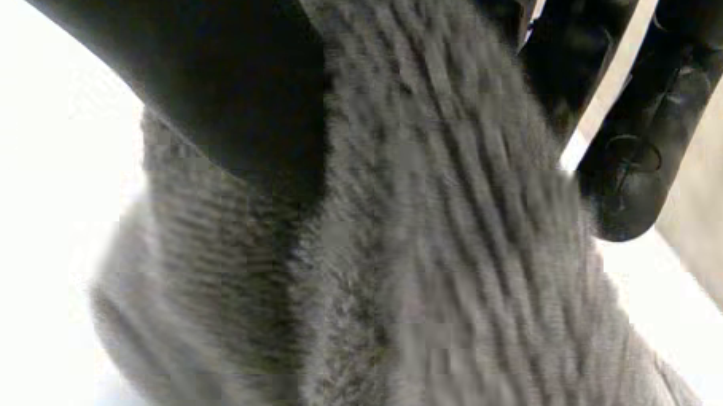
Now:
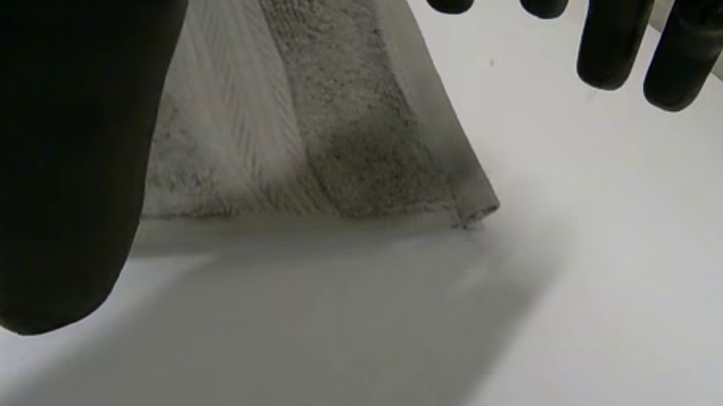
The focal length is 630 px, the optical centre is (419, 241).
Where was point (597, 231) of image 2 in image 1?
out of view
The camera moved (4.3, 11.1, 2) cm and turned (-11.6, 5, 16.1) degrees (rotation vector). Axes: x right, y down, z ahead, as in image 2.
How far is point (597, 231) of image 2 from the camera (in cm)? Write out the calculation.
Same point in image 1: out of view, so can't triangulate
Estimated depth ≈ 27.9 cm
